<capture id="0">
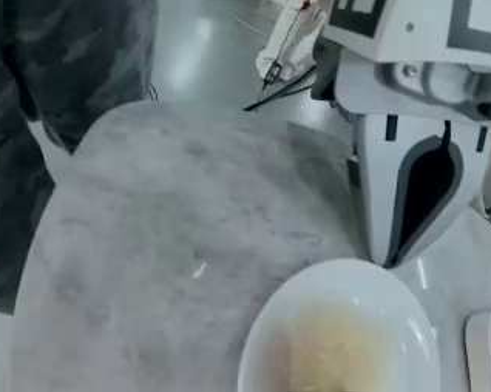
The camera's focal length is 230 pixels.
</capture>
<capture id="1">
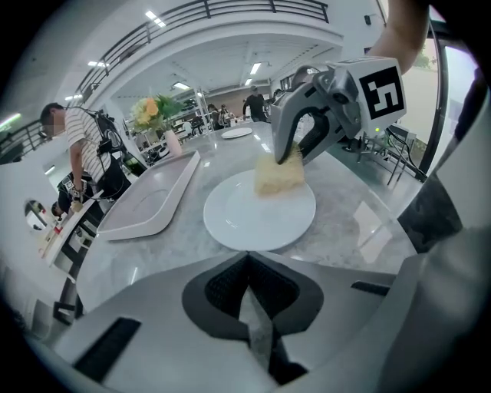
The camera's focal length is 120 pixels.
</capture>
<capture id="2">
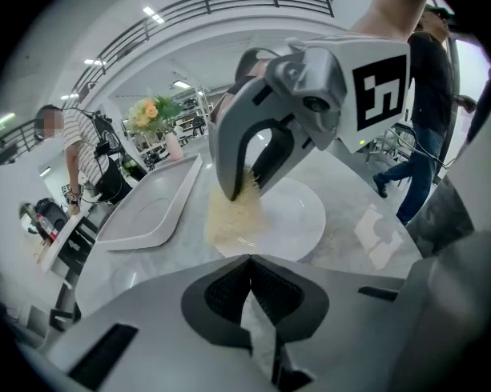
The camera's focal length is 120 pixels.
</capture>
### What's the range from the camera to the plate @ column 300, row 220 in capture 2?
13.7 centimetres.

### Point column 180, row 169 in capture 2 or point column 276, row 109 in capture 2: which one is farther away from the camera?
Point column 180, row 169 in capture 2.

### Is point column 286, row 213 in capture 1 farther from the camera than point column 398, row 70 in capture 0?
Yes.

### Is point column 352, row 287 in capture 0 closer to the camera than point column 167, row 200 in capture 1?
Yes.

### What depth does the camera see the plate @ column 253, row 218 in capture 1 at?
13.9 centimetres.

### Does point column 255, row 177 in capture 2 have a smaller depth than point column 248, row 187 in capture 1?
Yes.

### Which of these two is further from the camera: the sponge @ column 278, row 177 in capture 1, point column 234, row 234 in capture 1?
The sponge @ column 278, row 177 in capture 1.

